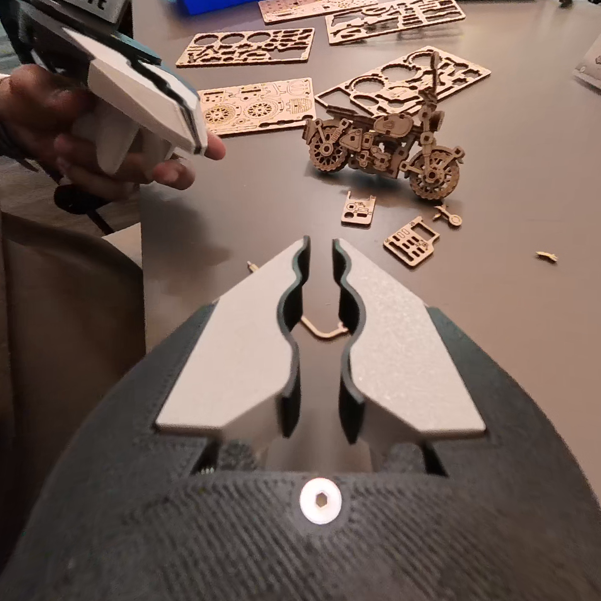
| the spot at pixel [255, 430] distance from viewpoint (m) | 0.07 |
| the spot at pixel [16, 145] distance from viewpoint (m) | 0.25 |
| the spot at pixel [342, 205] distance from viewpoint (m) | 0.25 |
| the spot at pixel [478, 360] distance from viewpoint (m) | 0.08 |
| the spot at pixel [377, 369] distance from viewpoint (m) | 0.08 |
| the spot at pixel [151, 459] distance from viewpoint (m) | 0.06 |
